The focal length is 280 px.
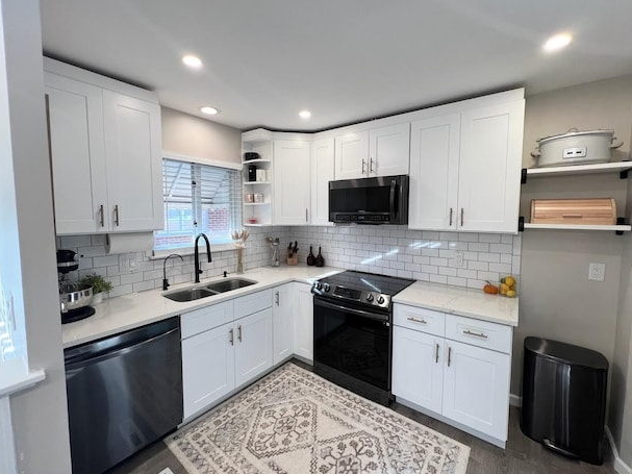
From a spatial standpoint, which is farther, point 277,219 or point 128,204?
point 277,219

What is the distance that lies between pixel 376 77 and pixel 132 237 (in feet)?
6.90

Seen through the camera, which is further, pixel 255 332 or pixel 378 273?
pixel 378 273

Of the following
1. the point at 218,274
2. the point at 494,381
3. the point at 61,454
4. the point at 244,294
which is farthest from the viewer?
the point at 218,274

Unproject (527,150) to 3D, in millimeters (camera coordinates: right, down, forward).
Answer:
(1650, -676, 2137)

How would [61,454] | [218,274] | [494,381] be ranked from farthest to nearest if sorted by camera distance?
[218,274], [494,381], [61,454]

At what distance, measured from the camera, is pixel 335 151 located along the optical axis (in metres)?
2.91

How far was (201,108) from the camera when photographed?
98.3 inches

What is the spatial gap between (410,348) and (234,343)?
1.44 meters

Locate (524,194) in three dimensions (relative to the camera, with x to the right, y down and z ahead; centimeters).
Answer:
(165, -34, 217)

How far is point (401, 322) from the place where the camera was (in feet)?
7.30

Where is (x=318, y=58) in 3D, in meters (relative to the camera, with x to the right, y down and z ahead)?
(0.01, -1.07, 1.66)

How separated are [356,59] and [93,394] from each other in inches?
96.2

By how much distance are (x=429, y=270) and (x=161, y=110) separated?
111 inches

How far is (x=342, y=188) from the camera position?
2.75 m

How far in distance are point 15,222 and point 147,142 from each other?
1.38m

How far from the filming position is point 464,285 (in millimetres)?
2503

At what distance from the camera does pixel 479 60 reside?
5.39 feet

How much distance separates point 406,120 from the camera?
2430mm

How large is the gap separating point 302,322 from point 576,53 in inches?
113

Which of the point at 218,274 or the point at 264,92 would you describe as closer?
the point at 264,92

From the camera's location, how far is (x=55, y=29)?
142 cm

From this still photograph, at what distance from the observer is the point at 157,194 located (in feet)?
7.21
